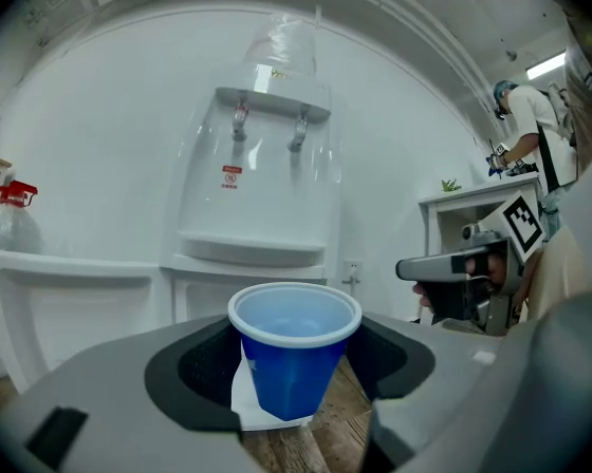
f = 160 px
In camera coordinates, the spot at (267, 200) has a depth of 27.9 cm.
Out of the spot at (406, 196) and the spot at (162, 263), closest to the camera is the spot at (162, 263).
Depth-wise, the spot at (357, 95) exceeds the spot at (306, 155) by 38.3 cm.
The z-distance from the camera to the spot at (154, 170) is 32.9 cm.
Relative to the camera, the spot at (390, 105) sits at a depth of 76.3 cm.
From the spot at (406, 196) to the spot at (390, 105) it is 64.9 cm.
